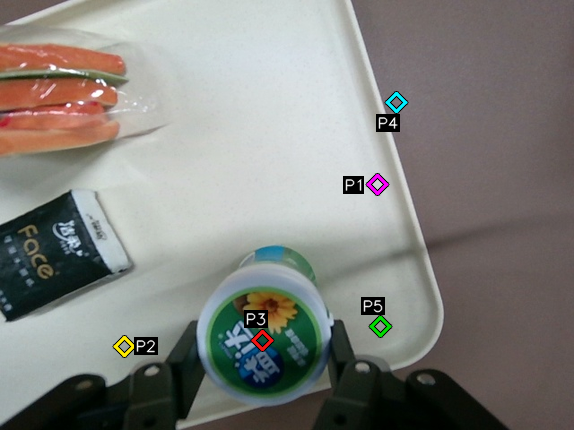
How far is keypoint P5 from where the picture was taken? About 0.218 m.
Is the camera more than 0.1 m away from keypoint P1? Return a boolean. True
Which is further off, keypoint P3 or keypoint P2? Keypoint P2.
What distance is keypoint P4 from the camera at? About 0.209 m.
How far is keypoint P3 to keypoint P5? About 0.107 m.
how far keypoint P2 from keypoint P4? About 0.235 m.
